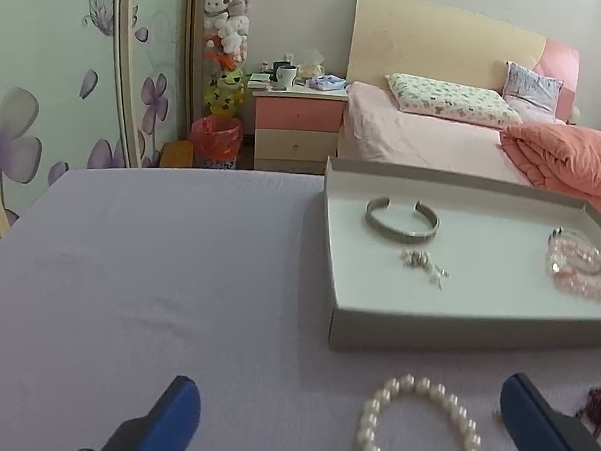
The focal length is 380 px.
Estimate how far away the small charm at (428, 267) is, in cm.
30.9
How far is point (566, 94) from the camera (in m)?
2.022
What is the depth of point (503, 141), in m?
1.517
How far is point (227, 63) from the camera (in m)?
1.677
